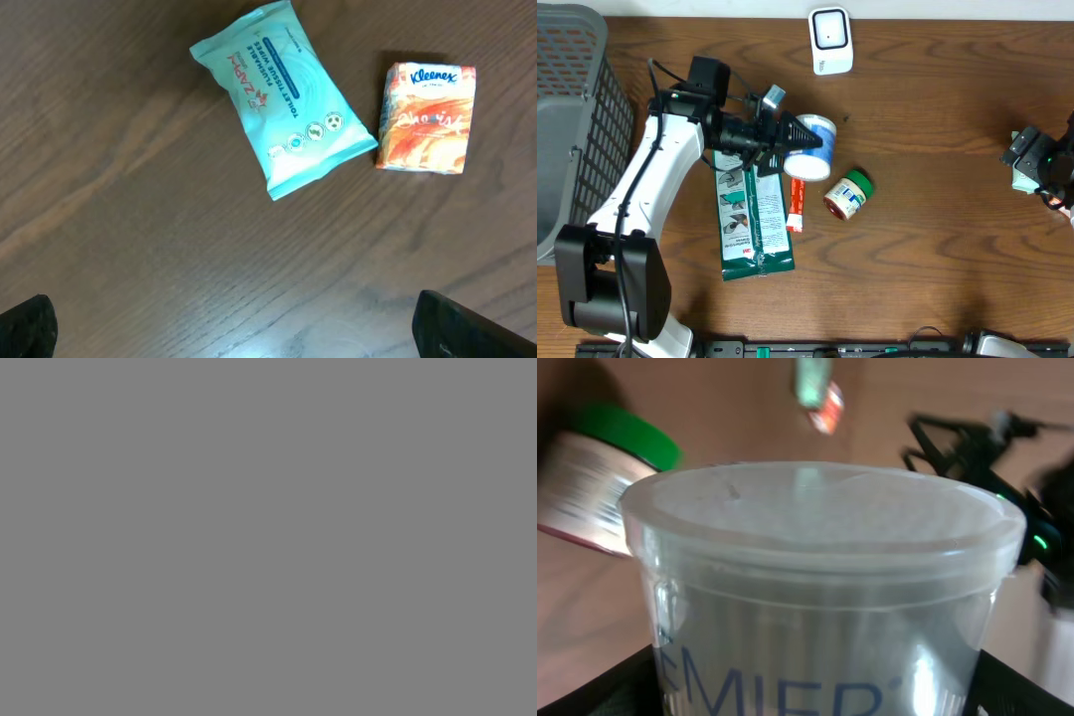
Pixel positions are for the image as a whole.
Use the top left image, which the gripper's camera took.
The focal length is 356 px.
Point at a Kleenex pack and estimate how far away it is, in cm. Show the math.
Pixel: (428, 119)
Edge pixels: (423, 171), (430, 64)
Size in the image = √((430 − 423)² + (171 − 64)²) = 107 px
Real size ≈ 7.3 cm
Distance from the camera = focal length × real size ÷ size in the image = 356 × 7.3 ÷ 107 = 24.3 cm
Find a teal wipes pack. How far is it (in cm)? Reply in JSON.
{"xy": [281, 98], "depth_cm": 25.0}
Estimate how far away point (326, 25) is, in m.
0.277
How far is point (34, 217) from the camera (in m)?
0.296
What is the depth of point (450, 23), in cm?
26.8
